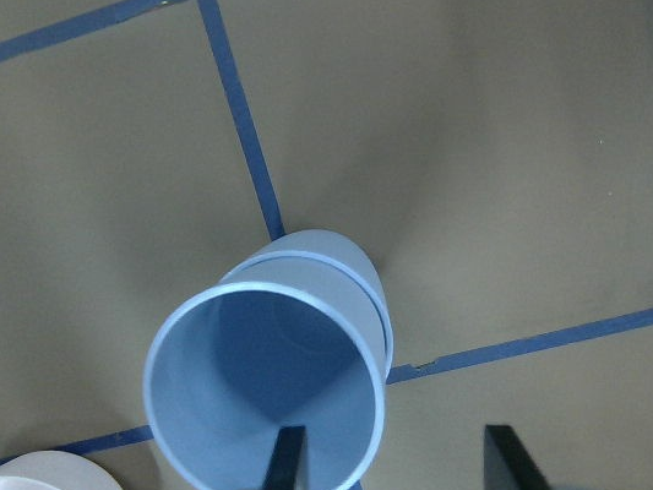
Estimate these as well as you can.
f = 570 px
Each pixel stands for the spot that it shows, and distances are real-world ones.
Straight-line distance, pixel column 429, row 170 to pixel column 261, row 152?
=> roughly 3.6 inches
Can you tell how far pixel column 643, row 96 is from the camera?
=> roughly 11.2 inches
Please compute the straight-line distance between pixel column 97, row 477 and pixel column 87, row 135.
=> roughly 8.2 inches
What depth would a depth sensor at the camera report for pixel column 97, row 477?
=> roughly 14.1 inches
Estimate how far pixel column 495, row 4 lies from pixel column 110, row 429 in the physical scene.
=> roughly 13.1 inches
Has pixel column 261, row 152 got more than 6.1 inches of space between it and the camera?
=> yes
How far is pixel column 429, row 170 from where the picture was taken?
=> roughly 12.0 inches
